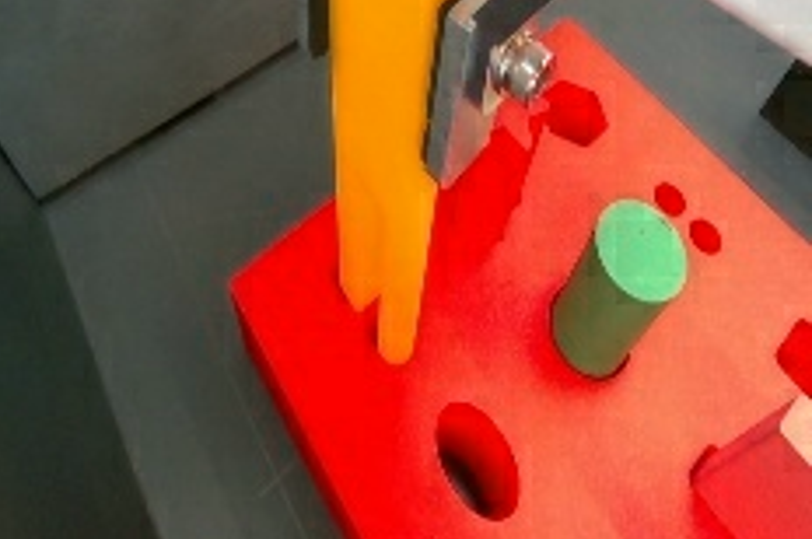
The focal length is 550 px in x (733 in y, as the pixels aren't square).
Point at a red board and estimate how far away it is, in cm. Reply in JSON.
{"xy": [603, 519], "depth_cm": 20.3}
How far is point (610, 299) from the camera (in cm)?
19.6
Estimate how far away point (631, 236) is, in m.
0.20
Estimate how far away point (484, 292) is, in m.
0.24
